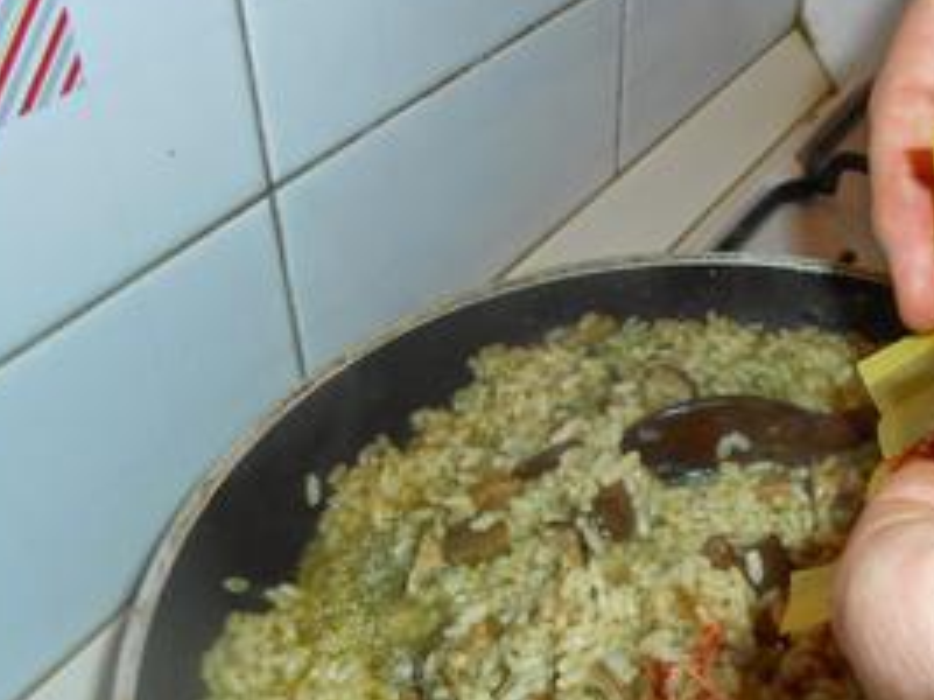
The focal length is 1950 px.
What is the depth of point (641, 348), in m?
0.704
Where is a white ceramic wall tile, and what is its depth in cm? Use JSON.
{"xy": [456, 180], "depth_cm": 67.9}
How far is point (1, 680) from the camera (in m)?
0.570
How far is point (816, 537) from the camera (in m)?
0.660
